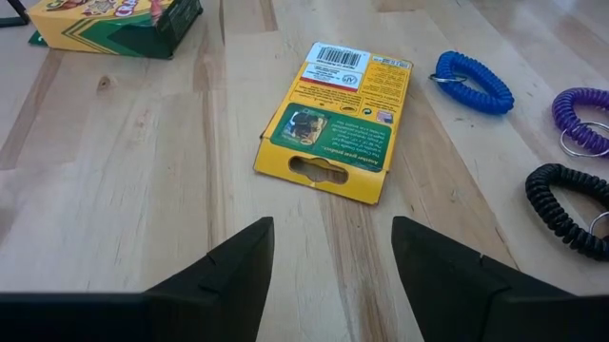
The camera sees point column 16, row 67 at a depth of 0.22 m.
Between point column 581, row 201 and point column 229, row 276, the lens is nearest to point column 229, row 276.
Comparing how far point column 19, row 53 and point column 409, row 140 are from the camera, the nearer is point column 409, row 140.
The 3D distance between point column 229, row 276 and point column 361, row 274 comes to 0.09 m.
The camera's distance to point column 460, row 52 comes out to 0.23 m.
The z-distance from the camera to point column 361, row 274 is 0.14 m.
